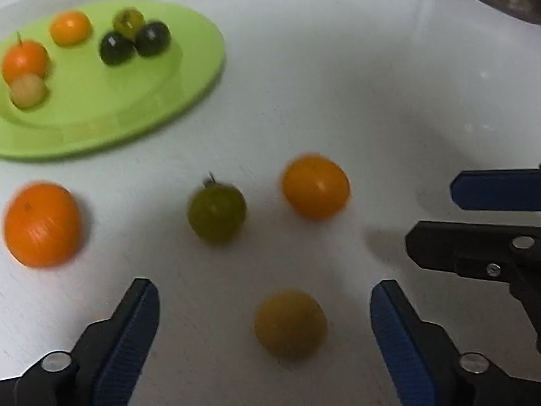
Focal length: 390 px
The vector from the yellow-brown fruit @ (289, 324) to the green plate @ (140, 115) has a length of 15.4cm.
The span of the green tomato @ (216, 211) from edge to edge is 2.7cm.
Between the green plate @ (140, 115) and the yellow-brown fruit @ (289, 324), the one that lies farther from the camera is the green plate.
